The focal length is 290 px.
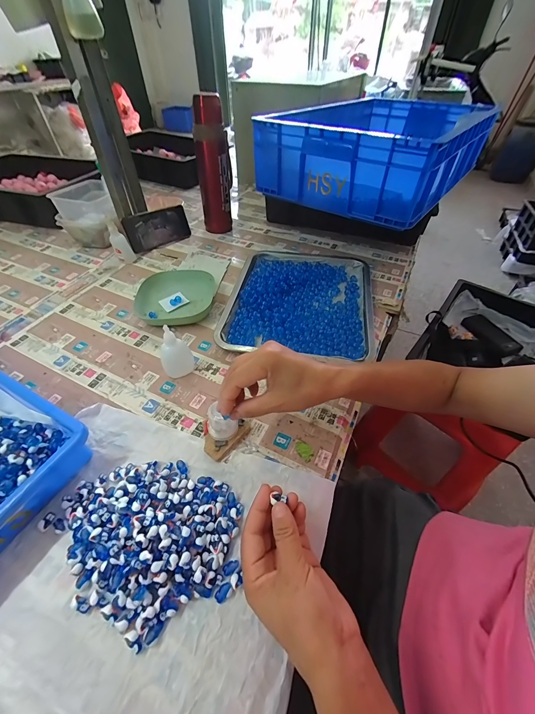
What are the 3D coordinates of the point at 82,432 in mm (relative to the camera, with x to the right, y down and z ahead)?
(-208, 84, 322)

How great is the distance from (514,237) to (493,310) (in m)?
1.379

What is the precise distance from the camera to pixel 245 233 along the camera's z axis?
2.526 ft

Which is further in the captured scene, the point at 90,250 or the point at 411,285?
the point at 411,285

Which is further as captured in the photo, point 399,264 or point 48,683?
point 399,264

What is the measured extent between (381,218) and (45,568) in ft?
2.338

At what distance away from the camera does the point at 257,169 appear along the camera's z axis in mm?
665

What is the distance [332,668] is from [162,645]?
150 mm

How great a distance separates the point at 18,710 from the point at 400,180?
78.9cm

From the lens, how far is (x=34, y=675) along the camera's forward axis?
9.38 inches

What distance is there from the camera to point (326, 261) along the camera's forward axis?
24.51 inches

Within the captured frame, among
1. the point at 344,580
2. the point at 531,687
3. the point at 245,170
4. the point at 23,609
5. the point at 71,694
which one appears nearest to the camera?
the point at 531,687

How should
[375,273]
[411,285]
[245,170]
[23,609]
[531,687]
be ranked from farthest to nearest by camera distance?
1. [411,285]
2. [245,170]
3. [375,273]
4. [23,609]
5. [531,687]

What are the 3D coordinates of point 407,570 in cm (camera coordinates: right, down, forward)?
(17.8, 27.1, 36.4)

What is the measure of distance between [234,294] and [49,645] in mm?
501

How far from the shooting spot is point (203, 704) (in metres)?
0.228

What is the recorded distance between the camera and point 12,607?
26.8 centimetres

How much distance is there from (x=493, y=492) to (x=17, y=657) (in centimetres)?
124.5

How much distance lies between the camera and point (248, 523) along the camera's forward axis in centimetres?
26.7

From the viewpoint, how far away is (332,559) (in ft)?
1.391

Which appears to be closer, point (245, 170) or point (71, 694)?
point (71, 694)

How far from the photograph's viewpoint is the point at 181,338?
0.504 metres

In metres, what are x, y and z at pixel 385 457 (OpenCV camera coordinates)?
(0.390, 0.333, 0.953)
